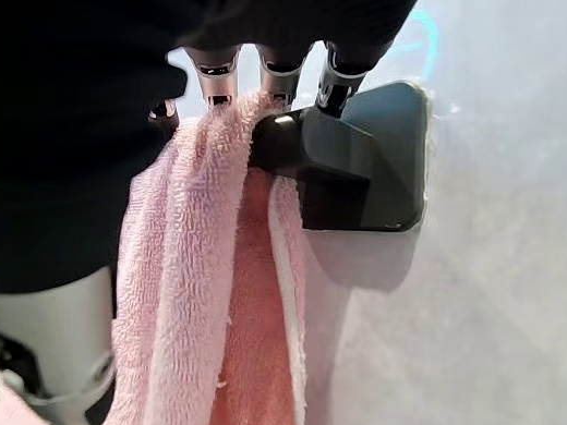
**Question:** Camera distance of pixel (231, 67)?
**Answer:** 14.8 centimeters.

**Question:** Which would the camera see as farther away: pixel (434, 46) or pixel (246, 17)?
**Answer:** Probably pixel (434, 46).

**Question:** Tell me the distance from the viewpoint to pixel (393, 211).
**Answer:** It's about 21.9 centimeters away.

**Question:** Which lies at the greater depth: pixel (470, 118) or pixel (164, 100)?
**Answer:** It would be pixel (470, 118).

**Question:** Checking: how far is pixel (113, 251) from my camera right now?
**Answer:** Pixel (113, 251) sits about 6.1 centimeters away.

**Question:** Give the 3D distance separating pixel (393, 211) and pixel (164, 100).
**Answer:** Best guess: 18.0 centimeters.

